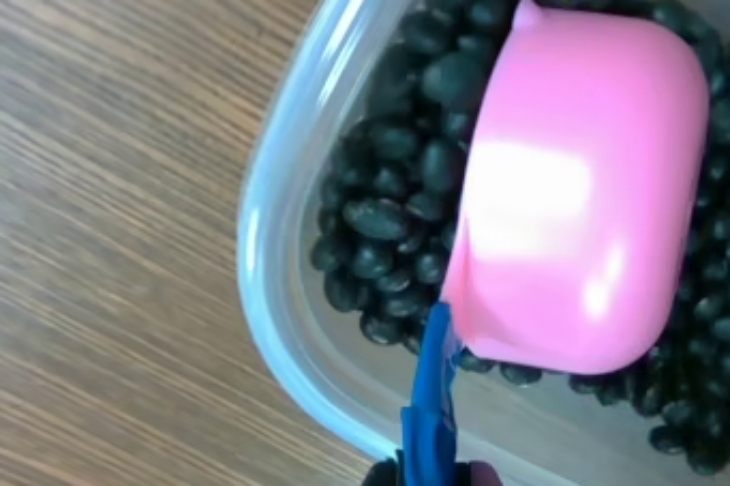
how long is the pink scoop @ (585, 148) actually, not in the image
Report lengths in cm. Digits only.
Answer: 7.2
